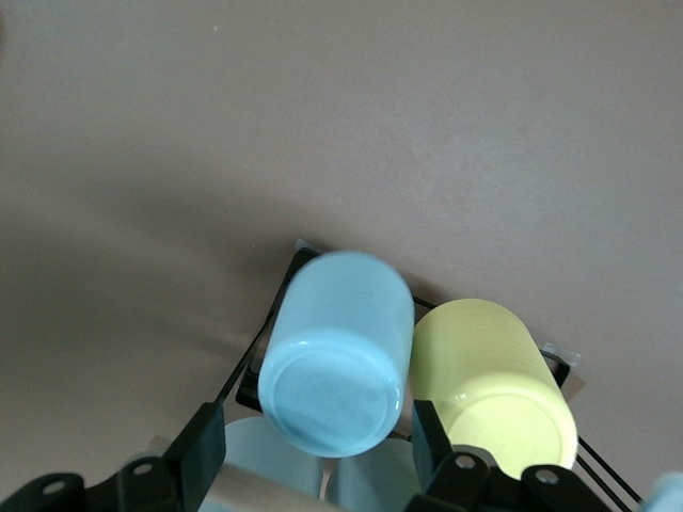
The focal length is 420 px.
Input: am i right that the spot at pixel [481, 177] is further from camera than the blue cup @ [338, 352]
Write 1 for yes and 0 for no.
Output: 1
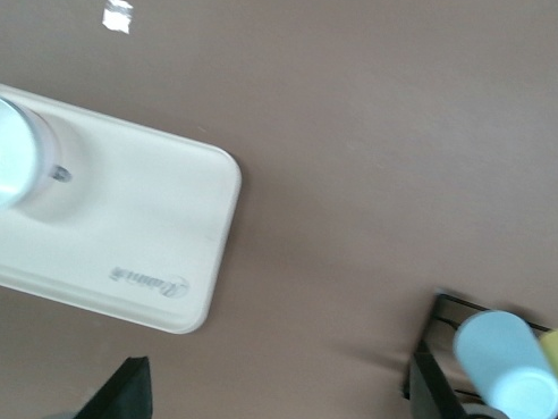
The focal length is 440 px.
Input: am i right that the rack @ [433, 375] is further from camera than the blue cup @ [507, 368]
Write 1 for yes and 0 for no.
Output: 0
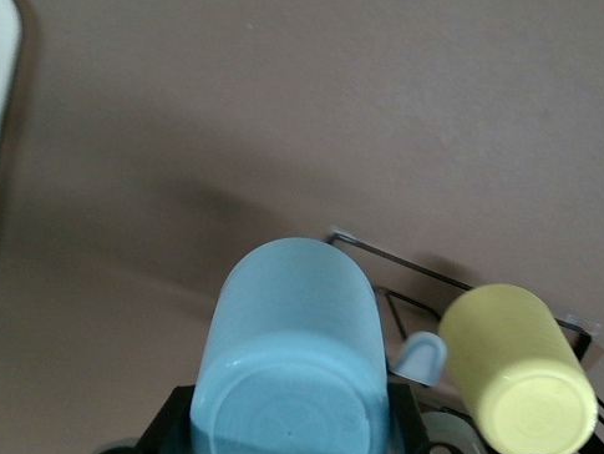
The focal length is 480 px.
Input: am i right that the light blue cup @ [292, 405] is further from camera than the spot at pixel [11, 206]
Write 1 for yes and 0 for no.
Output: 0
